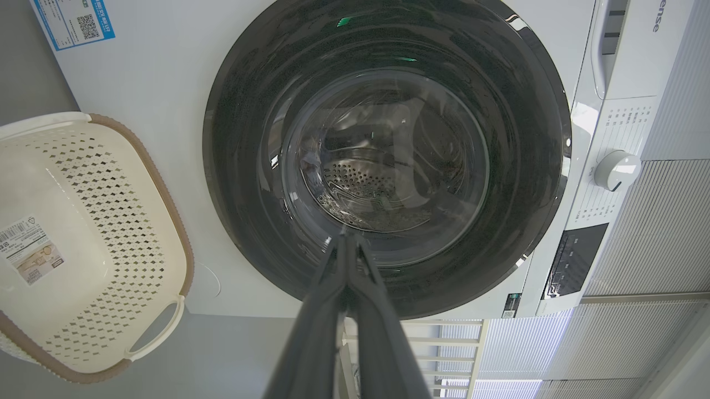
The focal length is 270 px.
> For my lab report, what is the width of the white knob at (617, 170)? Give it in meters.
It's about 0.05 m across.
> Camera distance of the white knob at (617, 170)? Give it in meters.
About 0.32 m from the camera.
